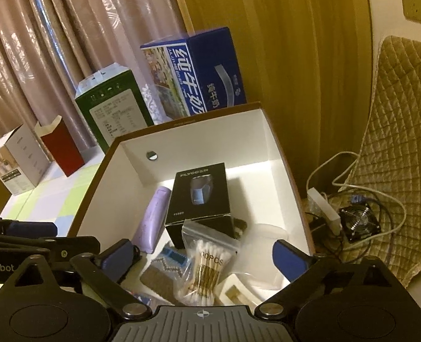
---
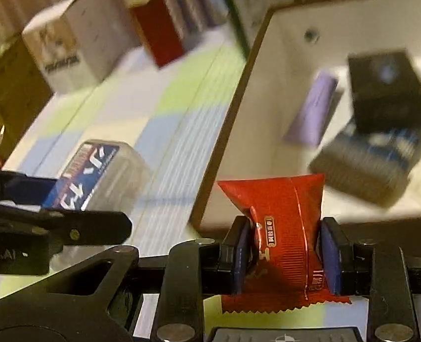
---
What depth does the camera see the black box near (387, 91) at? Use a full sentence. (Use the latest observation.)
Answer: The camera is separated from the black box near (387, 91) by 13.0in.
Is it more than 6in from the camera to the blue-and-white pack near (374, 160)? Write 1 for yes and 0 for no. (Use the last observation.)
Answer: 1
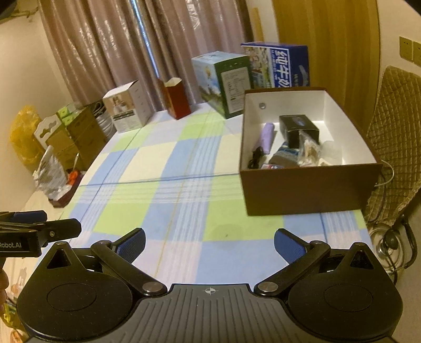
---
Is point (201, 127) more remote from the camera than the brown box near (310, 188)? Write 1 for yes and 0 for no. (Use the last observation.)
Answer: 1
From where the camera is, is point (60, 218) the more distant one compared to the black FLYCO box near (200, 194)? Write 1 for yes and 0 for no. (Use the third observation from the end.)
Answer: 1
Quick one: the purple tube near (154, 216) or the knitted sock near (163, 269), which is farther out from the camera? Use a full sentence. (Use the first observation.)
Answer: In terms of distance to the camera, between the knitted sock near (163, 269) and the purple tube near (154, 216) the larger belongs to the purple tube.
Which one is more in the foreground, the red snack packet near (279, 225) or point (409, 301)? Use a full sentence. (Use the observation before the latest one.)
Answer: Out of the red snack packet near (279, 225) and point (409, 301), closest to the camera is point (409, 301).
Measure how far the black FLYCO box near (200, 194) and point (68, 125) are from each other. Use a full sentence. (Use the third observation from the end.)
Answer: The 3D distance between the black FLYCO box near (200, 194) and point (68, 125) comes to 59.9in.
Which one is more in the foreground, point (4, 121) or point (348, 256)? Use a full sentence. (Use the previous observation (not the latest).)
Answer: Between point (348, 256) and point (4, 121), the nearer to the camera turns out to be point (348, 256).
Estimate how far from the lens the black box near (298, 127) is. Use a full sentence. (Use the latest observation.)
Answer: The distance from the camera to the black box near (298, 127) comes out to 16.5in.
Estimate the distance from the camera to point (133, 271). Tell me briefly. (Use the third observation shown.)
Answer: The depth of point (133, 271) is 2.5in.
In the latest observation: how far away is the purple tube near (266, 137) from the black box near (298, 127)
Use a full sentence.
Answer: The black box near (298, 127) and the purple tube near (266, 137) sit about 3.9in from each other.
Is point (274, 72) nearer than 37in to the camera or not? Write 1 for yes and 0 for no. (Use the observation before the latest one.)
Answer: 1
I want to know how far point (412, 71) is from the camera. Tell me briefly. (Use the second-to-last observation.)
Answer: From the lens, point (412, 71) is about 13.7in away.
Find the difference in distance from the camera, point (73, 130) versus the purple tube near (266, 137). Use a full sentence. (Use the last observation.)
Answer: The difference in camera distance, point (73, 130) minus the purple tube near (266, 137), is 23.5in.
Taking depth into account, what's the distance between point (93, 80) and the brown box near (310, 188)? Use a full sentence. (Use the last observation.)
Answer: The 3D distance between point (93, 80) and the brown box near (310, 188) comes to 78.4in.
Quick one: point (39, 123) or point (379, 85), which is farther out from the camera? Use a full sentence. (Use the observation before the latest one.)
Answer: Given point (379, 85) and point (39, 123), the farther one from the lens is point (39, 123).
